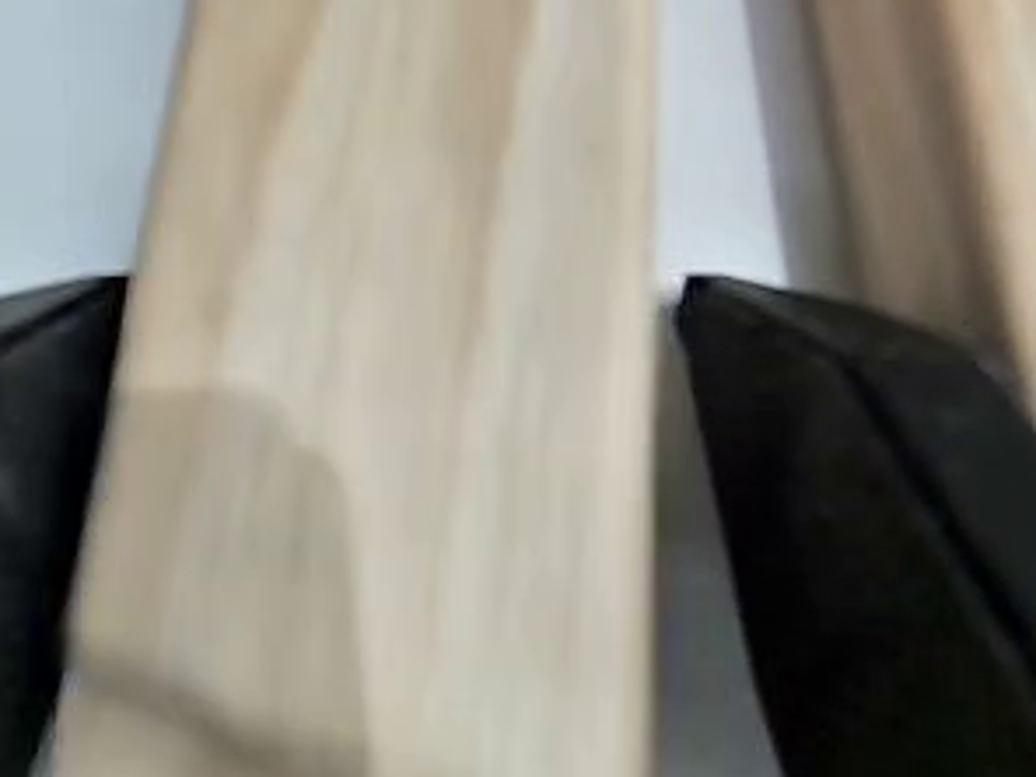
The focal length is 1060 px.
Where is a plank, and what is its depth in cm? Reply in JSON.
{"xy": [355, 712], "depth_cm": 6.6}
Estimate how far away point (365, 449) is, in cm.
7.3
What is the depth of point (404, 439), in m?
0.073
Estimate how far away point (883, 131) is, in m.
0.097
